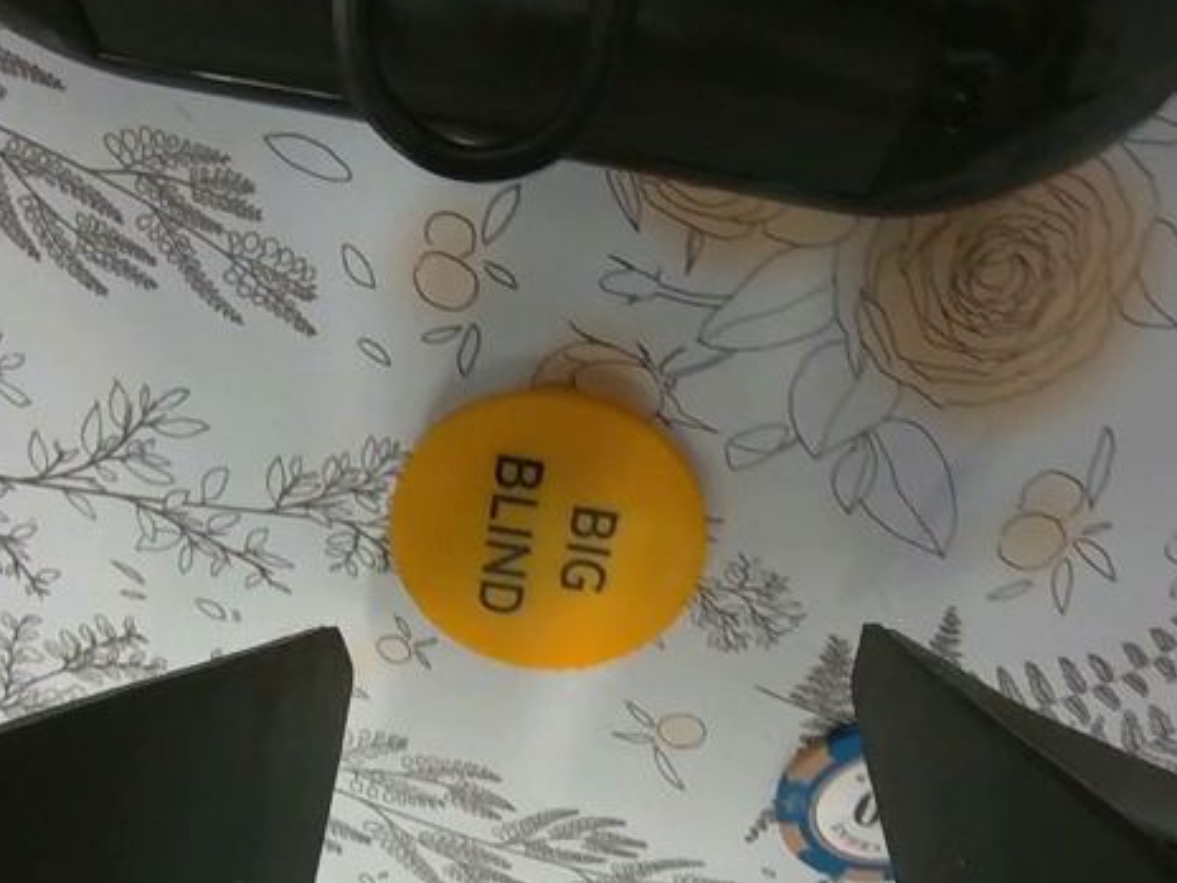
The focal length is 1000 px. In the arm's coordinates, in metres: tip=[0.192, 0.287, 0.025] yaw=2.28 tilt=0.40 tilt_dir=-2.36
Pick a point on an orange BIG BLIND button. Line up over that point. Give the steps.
Orange BIG BLIND button: at (546, 508)
Going straight down, the gripper lands at: (600, 616)
Error right in the picture: about -0.008 m
Error up in the picture: about 0.020 m
Picture right, in the arm's axes = (cos(yaw), sin(yaw)) = (cos(2.28), sin(2.28)) = (-0.651, 0.759)
Picture up, in the arm's axes = (-sin(yaw), cos(yaw)) = (-0.759, -0.651)
Move = error right * picture right + error up * picture up = -0.008 * (-0.651, 0.759) + 0.020 * (-0.759, -0.651) = (-0.010, -0.019) m
Goal = tip + move = (0.192, 0.287) + (-0.010, -0.019) = (0.182, 0.268) m
Distance to move = sqrt((-0.010)^2 + (-0.019)^2) = 0.021 m
Already lined up (within 0.02 m)? 0.021 >= 0.02, so no
